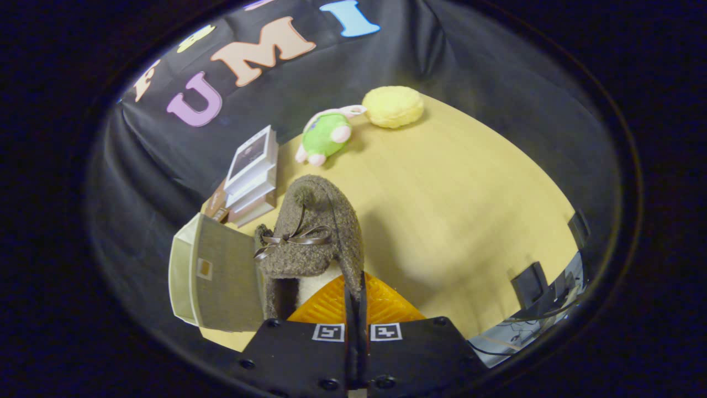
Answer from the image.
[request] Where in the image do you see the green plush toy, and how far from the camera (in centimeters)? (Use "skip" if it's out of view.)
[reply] column 325, row 136, 39.0 cm
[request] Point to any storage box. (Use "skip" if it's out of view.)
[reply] column 220, row 276
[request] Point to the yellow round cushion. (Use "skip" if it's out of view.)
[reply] column 394, row 105
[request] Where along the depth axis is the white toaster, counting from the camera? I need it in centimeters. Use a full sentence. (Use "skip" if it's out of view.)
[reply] skip
